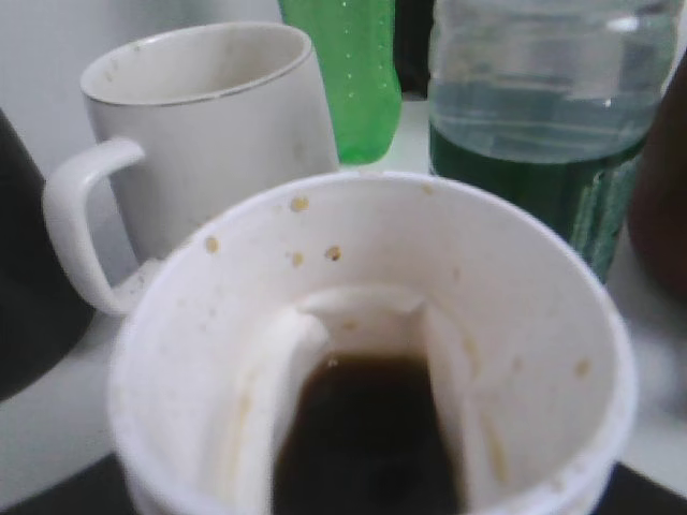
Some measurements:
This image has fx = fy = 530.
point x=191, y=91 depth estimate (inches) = 8.7
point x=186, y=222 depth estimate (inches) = 6.9
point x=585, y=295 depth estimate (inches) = 3.0
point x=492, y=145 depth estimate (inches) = 5.3
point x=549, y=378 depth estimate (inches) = 3.2
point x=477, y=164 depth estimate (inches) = 5.4
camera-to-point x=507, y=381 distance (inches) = 3.6
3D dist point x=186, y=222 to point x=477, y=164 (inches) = 3.8
